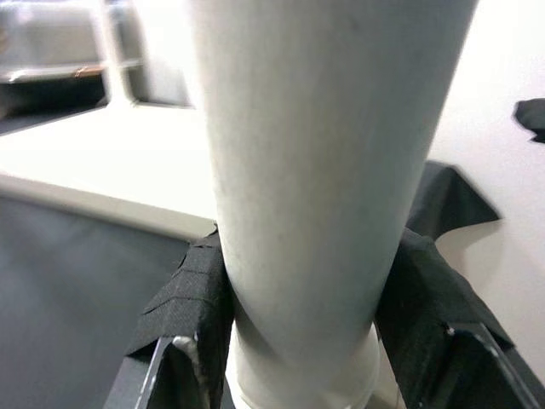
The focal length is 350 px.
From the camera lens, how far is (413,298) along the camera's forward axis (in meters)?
0.07

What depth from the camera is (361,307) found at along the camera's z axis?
0.232ft

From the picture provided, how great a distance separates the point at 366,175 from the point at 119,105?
741 mm

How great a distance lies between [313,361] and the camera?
78 mm

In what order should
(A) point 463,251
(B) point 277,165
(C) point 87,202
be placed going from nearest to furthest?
(B) point 277,165, (C) point 87,202, (A) point 463,251

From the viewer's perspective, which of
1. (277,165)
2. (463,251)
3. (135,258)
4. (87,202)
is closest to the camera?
(277,165)

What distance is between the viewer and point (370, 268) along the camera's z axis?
0.06 meters

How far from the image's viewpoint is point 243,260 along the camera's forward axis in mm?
64

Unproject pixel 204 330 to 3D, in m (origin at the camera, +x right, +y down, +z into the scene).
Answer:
(-0.012, 0.022, 0.061)

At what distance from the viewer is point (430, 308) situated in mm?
62

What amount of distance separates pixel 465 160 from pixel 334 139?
1.939 ft

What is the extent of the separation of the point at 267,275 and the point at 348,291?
0.62 inches

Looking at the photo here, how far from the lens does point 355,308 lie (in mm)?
70

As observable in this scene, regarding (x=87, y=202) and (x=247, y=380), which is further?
(x=87, y=202)

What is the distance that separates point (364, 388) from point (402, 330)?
0.03m

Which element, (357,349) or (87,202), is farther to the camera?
(87,202)

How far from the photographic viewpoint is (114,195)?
1.211ft

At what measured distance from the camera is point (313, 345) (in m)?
0.07

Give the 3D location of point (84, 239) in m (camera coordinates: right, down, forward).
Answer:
(-0.178, 0.033, 0.325)

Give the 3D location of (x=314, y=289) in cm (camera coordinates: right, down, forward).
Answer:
(0.7, 1.5, 6.2)

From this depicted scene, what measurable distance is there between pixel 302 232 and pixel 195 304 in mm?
25

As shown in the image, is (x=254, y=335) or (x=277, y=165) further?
(x=254, y=335)

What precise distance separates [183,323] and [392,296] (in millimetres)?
44
